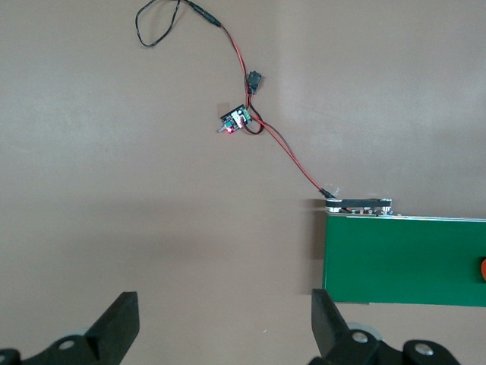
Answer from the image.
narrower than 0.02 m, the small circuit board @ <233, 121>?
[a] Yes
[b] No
b
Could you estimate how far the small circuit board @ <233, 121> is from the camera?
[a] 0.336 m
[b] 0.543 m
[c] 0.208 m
b
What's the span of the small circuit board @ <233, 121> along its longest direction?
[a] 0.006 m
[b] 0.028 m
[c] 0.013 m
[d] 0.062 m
d
